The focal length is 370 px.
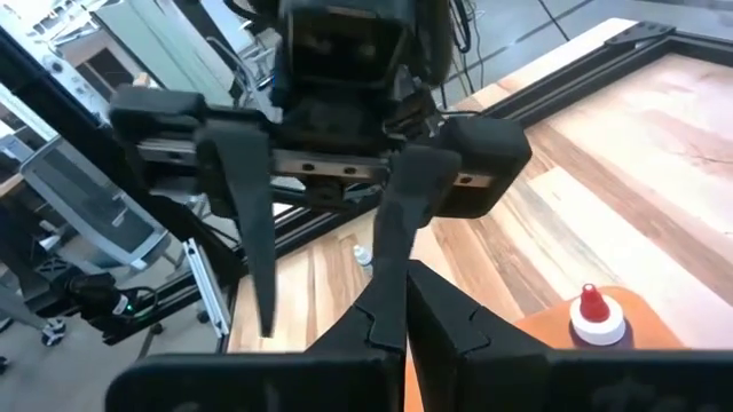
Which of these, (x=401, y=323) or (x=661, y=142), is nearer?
(x=401, y=323)

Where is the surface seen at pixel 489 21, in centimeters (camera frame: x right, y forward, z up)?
(101.6, 310.3, 157.3)

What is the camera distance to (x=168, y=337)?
212.7 cm

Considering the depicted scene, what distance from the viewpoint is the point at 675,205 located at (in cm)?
34.9

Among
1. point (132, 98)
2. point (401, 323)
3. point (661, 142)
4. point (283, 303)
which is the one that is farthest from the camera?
point (283, 303)

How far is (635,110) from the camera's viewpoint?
462 mm

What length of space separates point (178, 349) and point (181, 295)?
165.1 centimetres

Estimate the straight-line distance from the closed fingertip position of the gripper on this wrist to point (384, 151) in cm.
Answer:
8.7

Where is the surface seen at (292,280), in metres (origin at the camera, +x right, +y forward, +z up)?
(-0.111, 0.546, -0.106)

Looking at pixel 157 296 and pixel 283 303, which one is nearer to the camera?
pixel 283 303

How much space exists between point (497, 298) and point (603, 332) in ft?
0.520

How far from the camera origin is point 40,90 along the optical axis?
0.420 metres

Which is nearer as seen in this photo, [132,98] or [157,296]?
[132,98]

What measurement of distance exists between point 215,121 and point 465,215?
0.139m

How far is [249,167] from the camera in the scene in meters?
0.150

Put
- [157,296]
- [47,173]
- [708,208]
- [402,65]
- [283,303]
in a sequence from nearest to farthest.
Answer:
[402,65], [708,208], [283,303], [157,296], [47,173]

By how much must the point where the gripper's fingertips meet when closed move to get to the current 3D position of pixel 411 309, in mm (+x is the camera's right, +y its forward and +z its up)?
(0, -22, -5)

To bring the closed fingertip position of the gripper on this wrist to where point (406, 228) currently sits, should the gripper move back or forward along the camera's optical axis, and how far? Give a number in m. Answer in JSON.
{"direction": "forward", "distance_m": 0.047}

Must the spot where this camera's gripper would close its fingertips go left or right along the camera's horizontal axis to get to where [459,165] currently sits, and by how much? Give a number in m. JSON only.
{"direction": "right", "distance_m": 0.030}

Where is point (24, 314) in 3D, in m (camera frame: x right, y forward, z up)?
(-2.457, 2.644, -0.753)

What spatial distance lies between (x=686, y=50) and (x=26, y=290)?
1009mm

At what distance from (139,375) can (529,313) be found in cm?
36.0

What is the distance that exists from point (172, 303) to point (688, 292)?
2.257ft

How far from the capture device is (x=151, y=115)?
5.92 inches

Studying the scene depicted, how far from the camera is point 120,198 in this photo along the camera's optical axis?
1850 millimetres

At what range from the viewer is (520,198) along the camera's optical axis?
45.0 cm

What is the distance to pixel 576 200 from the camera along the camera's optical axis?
1.341 ft
